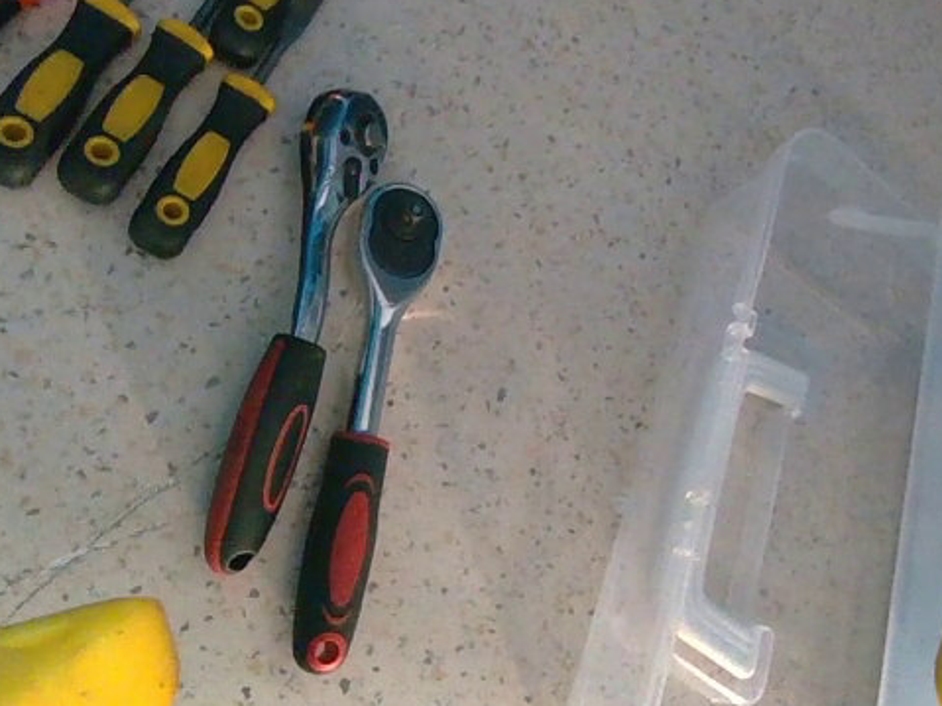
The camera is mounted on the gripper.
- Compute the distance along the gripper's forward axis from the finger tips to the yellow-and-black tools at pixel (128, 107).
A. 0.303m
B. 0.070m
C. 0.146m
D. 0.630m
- C
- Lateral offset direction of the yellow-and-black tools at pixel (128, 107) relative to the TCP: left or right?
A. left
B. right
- A
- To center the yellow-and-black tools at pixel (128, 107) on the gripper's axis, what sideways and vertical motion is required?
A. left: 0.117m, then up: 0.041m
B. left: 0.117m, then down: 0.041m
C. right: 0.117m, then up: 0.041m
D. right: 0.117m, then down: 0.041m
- A
